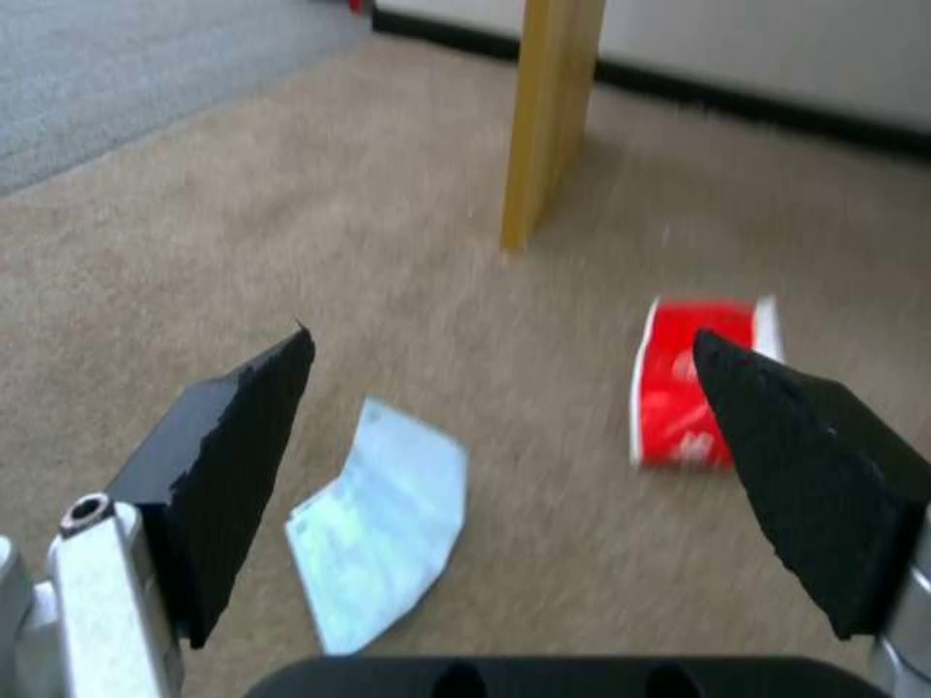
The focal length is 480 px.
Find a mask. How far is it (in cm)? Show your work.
Pixel: (378, 533)
Endpoints: (313, 495), (437, 577)
Apparent size = sqrt((437 - 313)**2 + (577 - 495)**2) = 149 px
Actual size ~ 8.9 cm
Distance from the camera = focal length * actual size / apparent size = 480 * 8.9 / 149 = 28.7 cm
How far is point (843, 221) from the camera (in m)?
0.668
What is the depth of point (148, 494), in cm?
7.4
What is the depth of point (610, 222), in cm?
59.5
